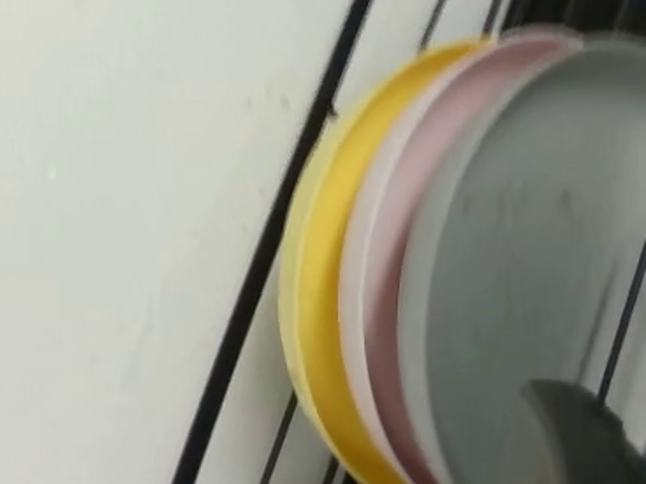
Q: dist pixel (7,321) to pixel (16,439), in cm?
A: Approx. 4.9 cm
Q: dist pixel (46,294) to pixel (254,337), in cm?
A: Approx. 12.6 cm
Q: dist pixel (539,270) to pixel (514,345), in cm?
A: Approx. 3.0 cm
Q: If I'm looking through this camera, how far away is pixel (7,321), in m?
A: Approx. 0.414 m
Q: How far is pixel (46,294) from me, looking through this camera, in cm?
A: Approx. 42.5 cm
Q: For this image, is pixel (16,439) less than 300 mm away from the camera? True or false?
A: False
